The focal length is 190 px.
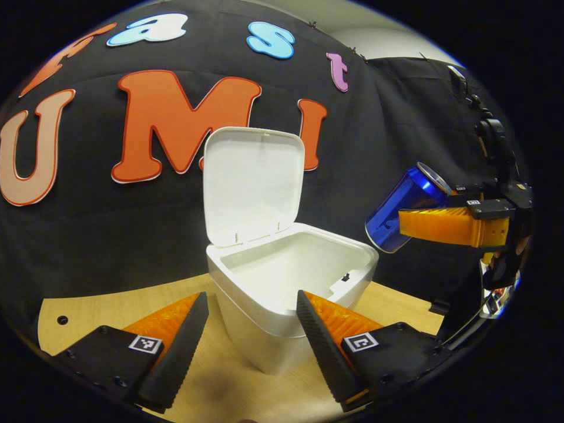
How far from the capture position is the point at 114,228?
281 mm

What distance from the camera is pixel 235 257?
0.797 ft

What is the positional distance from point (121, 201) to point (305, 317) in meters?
0.40

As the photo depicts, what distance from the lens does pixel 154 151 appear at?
0.30 meters

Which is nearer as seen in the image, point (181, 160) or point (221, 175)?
point (221, 175)

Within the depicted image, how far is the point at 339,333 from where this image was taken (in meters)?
0.08

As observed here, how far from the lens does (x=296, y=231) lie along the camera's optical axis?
12.54 inches

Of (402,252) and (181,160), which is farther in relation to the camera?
(402,252)

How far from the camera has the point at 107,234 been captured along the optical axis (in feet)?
0.89

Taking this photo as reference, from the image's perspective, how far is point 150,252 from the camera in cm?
36.2

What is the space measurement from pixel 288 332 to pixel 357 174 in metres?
0.76

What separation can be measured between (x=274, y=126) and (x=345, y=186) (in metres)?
0.42

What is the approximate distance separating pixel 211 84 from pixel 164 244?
45.5cm

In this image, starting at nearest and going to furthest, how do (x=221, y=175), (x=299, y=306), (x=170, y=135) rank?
(x=299, y=306), (x=221, y=175), (x=170, y=135)

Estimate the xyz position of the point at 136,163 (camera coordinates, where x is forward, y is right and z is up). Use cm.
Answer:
(27.2, -27.5, 10.9)

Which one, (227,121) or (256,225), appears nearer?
(256,225)

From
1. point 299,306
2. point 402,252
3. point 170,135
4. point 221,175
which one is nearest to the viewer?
point 299,306

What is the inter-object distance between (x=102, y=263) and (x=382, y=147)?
110.8cm

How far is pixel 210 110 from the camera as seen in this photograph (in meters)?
0.34

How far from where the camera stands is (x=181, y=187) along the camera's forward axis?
37.2 cm

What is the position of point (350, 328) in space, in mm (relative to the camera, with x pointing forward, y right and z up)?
(85, 44, -76)

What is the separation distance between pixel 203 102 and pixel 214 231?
0.33 meters

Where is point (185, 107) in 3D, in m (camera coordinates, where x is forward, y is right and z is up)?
(0.299, -0.191, 0.253)
